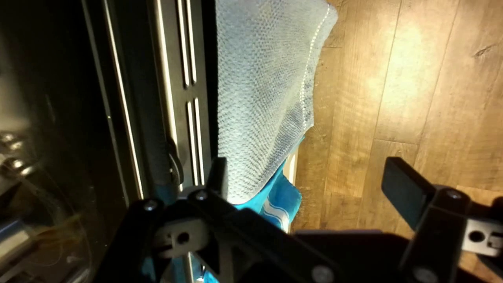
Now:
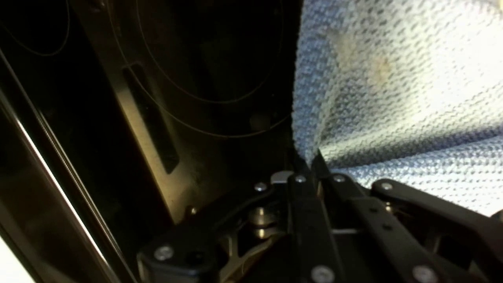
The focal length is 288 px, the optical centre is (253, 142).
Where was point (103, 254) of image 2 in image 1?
out of view
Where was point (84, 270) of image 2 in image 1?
out of view
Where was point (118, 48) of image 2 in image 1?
out of view
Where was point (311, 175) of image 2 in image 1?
on the gripper
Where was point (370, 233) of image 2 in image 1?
on the gripper
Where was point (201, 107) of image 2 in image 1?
out of view
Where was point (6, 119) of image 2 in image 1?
out of view
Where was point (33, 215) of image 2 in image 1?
out of view
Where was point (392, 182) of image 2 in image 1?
moved
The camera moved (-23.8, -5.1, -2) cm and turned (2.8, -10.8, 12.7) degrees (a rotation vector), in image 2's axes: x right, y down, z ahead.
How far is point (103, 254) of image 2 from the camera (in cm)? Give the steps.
Same point in image 1: out of view, so can't triangulate
Depth ≈ 53.8 cm
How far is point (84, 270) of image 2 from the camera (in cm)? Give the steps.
Same point in image 1: out of view, so can't triangulate
Depth ≈ 56.8 cm
